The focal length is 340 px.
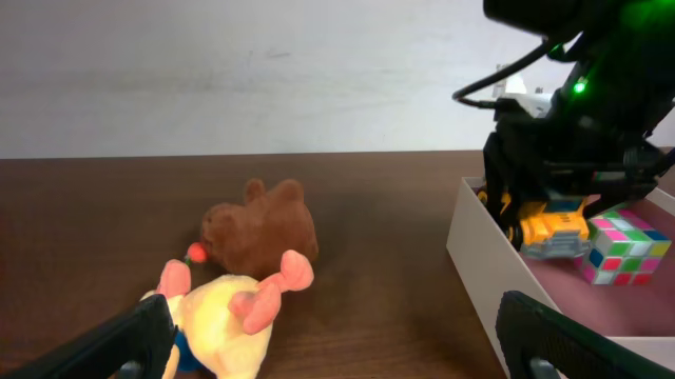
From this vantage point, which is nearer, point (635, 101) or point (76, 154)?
point (635, 101)

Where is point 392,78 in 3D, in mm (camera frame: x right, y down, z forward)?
(91, -189, 577)

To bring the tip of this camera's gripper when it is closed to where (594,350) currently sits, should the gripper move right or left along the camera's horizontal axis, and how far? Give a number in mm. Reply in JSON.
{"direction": "right", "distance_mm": 48}

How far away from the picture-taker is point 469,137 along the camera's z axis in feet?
2.11

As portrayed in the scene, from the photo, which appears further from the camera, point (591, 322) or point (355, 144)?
point (355, 144)

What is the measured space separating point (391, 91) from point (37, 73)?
1.819 feet

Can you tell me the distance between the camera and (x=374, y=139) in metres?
0.63

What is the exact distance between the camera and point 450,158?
2.035 ft

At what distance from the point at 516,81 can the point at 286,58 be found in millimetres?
361

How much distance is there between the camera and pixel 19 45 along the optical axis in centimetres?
49.7

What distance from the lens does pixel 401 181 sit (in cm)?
53.8

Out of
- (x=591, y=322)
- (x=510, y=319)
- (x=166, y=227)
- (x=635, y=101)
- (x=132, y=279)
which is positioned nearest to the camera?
(x=510, y=319)

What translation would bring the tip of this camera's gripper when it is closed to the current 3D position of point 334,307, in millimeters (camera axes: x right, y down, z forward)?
(-3, 75, 221)

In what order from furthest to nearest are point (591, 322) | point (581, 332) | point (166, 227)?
1. point (166, 227)
2. point (591, 322)
3. point (581, 332)

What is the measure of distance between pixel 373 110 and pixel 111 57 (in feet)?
1.38

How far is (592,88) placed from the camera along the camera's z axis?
0.22 metres

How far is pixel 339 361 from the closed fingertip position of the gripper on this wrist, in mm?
201

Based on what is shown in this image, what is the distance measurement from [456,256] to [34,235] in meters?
0.48

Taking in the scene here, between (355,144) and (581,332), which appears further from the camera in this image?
(355,144)

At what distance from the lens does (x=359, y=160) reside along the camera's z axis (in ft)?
1.98

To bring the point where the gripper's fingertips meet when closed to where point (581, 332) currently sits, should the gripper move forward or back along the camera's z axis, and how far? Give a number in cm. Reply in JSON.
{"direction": "back", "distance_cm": 2.7}

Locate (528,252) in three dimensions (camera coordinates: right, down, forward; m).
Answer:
(0.161, 0.052, 0.287)

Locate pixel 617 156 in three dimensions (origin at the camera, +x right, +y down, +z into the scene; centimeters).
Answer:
(18.4, -2.2, 22.3)

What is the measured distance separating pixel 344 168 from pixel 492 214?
30.4cm

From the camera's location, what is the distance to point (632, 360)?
59 mm

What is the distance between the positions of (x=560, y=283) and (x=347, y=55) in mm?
431

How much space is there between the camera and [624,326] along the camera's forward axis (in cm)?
30.1
